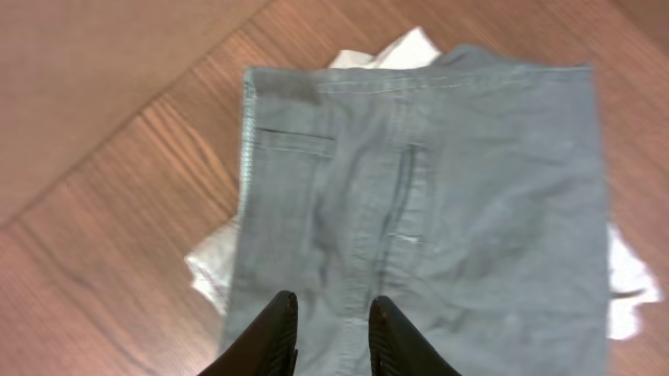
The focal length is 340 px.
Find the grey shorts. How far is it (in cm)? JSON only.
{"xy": [423, 187], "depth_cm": 28.8}
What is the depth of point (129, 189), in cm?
30.8
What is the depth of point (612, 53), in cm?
32.0
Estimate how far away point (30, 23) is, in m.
0.33
